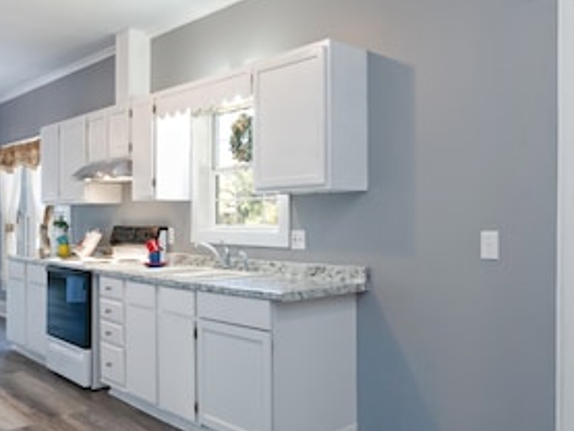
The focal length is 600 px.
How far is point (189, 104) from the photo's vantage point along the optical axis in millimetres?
4040

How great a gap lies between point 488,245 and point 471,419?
822mm

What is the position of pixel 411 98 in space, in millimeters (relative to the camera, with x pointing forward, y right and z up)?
(3090, 636, 597)

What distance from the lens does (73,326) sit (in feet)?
14.6

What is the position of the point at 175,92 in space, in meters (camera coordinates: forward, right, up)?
(4.15, -0.78, 0.85)

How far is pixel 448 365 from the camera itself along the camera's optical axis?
2880 mm

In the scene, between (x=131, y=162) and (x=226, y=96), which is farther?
(x=131, y=162)

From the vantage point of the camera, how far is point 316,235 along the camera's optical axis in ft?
11.7

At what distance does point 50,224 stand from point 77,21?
2.68 meters

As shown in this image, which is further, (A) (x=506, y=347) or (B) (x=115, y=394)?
(B) (x=115, y=394)

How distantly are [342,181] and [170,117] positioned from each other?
1789 millimetres

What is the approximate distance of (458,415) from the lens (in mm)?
2828

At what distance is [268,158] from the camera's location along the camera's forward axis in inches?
134

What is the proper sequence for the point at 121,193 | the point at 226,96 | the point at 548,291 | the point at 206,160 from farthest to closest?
the point at 121,193 > the point at 206,160 > the point at 226,96 > the point at 548,291

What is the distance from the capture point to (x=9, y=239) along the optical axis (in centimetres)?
751

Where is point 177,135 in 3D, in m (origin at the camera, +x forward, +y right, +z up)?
(4.47, -0.82, 0.59)

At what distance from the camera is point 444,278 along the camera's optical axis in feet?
9.55

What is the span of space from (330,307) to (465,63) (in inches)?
55.1

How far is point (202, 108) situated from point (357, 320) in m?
1.73

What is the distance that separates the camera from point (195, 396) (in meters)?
3.30

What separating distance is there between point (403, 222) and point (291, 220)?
0.83 m

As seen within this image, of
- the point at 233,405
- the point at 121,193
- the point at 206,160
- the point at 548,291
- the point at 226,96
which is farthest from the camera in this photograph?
the point at 121,193
